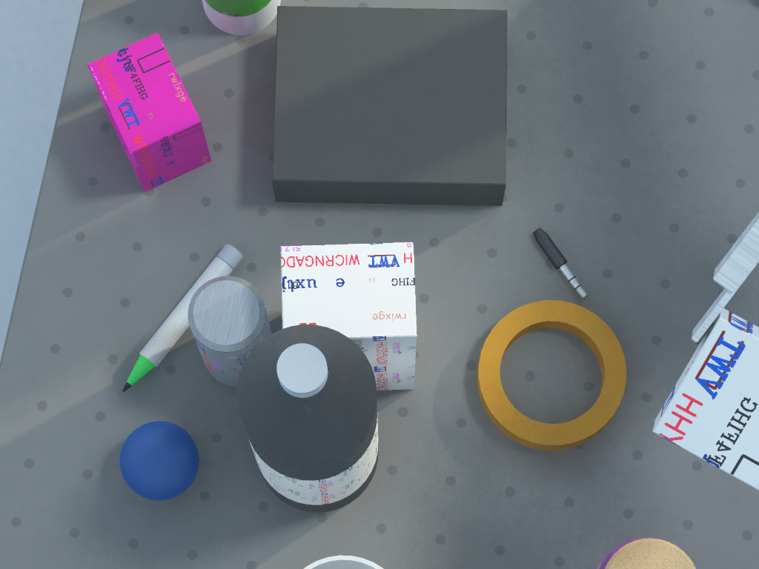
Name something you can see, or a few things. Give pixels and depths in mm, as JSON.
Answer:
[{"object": "can", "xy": [227, 325], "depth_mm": 1515}]

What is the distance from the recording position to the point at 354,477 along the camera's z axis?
1524mm

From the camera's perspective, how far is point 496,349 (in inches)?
63.89

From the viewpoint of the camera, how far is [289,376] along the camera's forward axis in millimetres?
1326

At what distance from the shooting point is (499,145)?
63.88 inches

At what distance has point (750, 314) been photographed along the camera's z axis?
1.65m

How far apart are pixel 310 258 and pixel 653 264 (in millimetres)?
312

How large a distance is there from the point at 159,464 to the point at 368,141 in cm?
27.7

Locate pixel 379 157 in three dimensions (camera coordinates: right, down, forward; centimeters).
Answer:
(0.0, -9.2, 162.1)

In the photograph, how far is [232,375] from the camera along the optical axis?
1.59 meters

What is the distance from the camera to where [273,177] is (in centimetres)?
161.8

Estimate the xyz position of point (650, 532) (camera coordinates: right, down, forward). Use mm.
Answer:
(196, 179, 1615)

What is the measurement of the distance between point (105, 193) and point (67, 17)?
32.72 inches

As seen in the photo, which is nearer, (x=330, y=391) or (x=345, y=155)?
(x=330, y=391)

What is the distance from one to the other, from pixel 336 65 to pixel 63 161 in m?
0.22

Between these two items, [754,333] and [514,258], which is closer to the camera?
[754,333]

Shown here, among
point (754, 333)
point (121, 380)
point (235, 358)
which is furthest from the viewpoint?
point (121, 380)

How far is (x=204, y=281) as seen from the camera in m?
1.64
